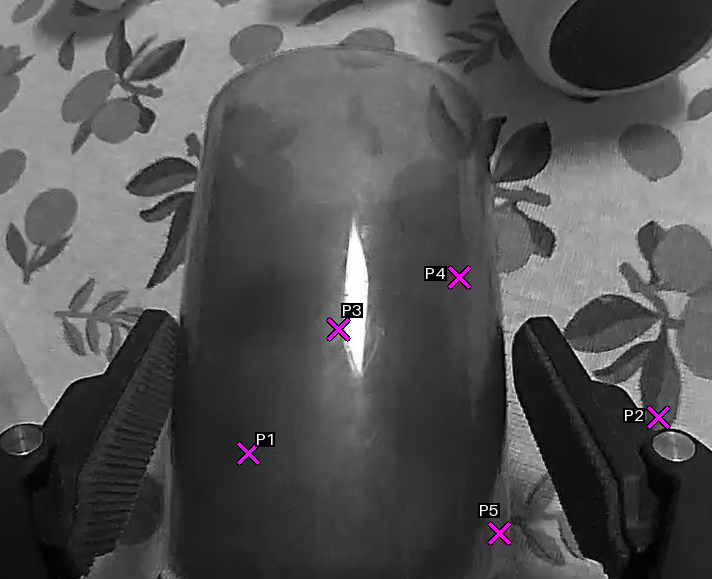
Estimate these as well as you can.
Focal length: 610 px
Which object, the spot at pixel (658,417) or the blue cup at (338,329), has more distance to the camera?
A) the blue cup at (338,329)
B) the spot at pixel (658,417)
B
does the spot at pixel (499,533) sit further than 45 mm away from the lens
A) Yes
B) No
A
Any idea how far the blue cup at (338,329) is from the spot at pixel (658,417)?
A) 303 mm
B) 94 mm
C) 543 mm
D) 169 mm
B
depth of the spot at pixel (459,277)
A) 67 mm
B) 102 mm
B
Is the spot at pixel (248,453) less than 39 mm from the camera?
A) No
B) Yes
A
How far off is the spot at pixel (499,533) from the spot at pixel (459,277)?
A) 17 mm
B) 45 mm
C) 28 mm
B
